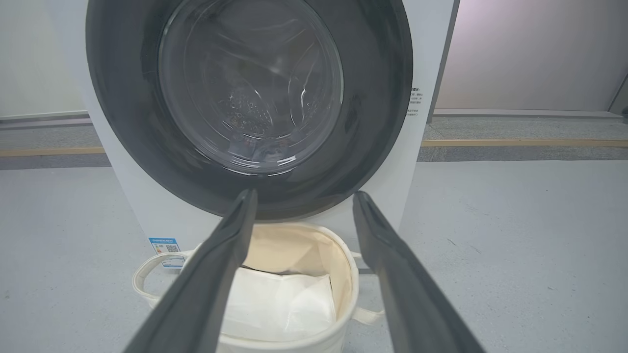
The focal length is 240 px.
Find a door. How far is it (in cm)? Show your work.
Pixel: (373, 98)
Edges: (102, 110), (406, 110)
Apparent size = 406 − 102 = 304 px
True size ≈ 46.5 cm
Distance = focal length × true size ÷ apparent size = 240 × 46.5 ÷ 304 = 36.7 cm
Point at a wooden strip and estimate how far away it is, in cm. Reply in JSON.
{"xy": [515, 142], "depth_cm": 115.9}
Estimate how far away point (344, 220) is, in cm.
53.6
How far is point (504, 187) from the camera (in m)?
1.006
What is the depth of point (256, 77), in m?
0.416
